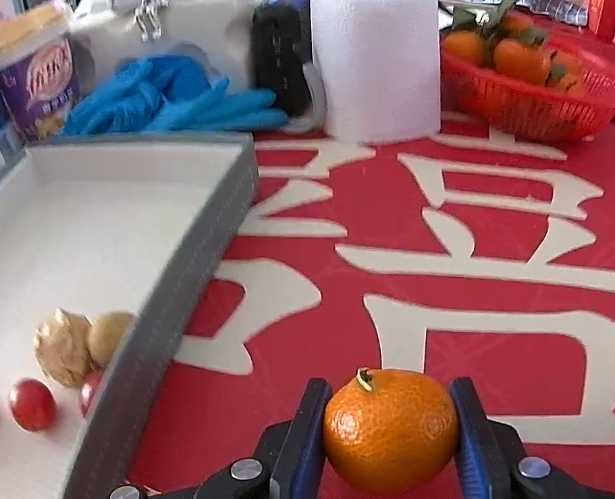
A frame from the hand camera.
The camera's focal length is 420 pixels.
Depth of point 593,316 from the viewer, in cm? About 15.2 cm.
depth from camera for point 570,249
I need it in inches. It's roughly 7.2 in from the lens.
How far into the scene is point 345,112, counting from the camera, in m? 0.255 m.
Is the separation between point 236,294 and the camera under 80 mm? no
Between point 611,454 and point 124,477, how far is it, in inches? Roughly 7.2 in.
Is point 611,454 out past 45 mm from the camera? yes
